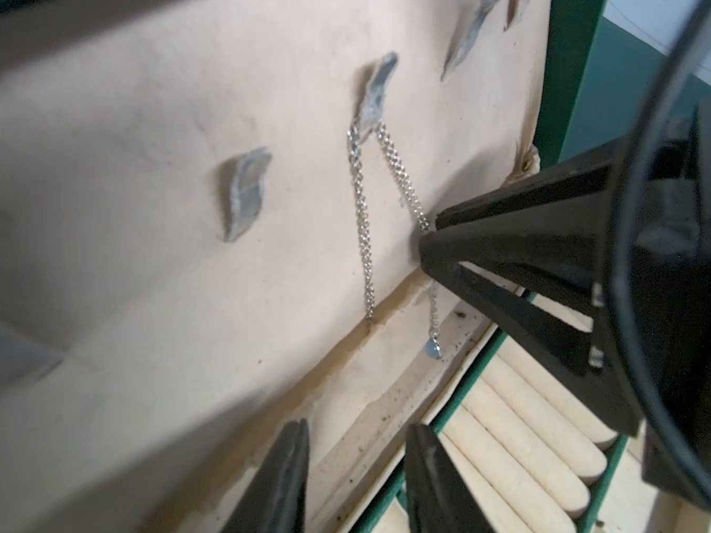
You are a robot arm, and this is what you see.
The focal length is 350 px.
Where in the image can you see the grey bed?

I don't see any grey bed in this image.

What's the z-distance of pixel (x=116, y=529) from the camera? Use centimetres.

I'd say 8.8 cm.

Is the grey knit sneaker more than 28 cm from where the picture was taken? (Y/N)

I can't find the grey knit sneaker in this picture.

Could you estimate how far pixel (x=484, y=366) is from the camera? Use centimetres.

That's 16.9 cm.

